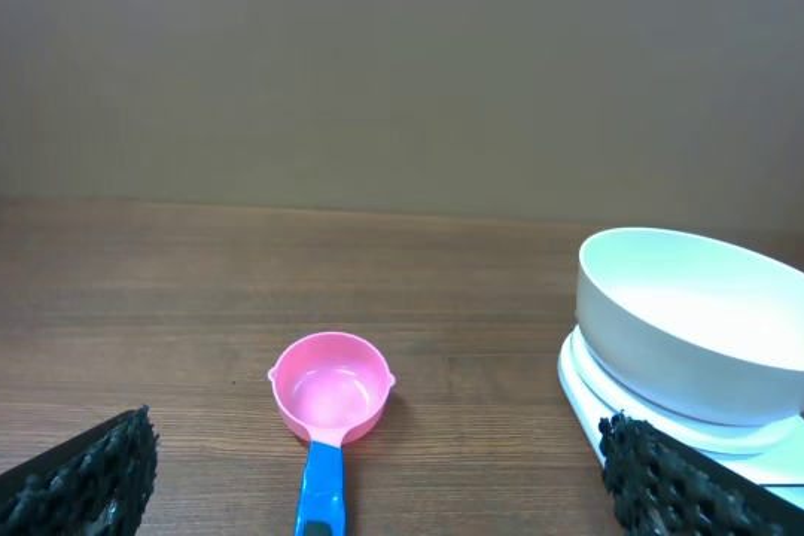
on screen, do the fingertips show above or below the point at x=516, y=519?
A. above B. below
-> A
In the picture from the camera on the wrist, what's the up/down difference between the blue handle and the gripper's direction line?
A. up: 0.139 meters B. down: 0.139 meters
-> B
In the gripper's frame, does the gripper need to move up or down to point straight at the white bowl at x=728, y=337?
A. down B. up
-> A
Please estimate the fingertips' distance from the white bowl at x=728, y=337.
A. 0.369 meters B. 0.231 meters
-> A
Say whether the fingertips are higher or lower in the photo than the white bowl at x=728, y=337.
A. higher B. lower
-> B
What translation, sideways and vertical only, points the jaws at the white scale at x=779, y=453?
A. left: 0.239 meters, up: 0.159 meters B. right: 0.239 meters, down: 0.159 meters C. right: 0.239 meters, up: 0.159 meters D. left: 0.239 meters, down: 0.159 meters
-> B
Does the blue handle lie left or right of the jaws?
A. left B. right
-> A
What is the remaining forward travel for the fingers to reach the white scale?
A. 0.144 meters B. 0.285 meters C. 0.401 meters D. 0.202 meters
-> A
